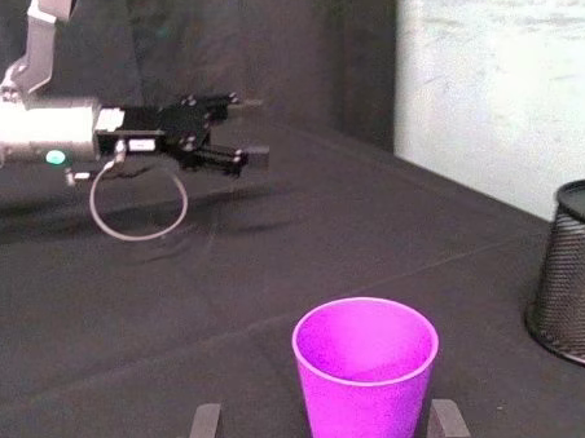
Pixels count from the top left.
the surface at [255, 150]–the surface at [571, 434] distance (cm):
31.5
the surface at [155, 375]/the surface at [401, 145] farther from lens:
surface at [401, 145]
camera range to the surface at [255, 150] (cm):
45.2
